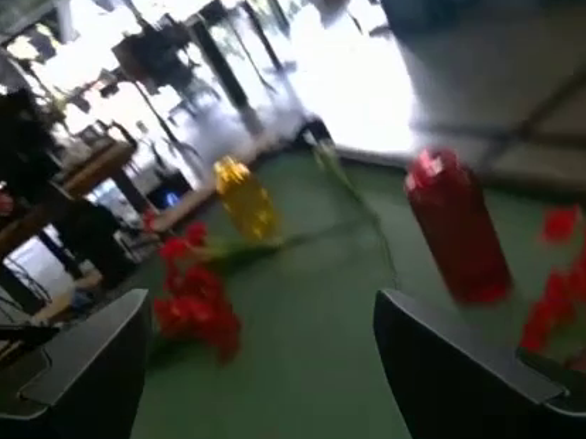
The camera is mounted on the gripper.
Question: Would the gripper have to move left or right to meet the red vase located at (446, 197)?
Answer: Right.

Question: Estimate the distance from the fingertips to the red flower located at (552, 231). (Unit: inches)
Answer: 15 inches.

Question: How far away along the pointing direction is the red vase located at (446, 197) from the gripper fingertips? (Unit: inches)
Answer: 8 inches.

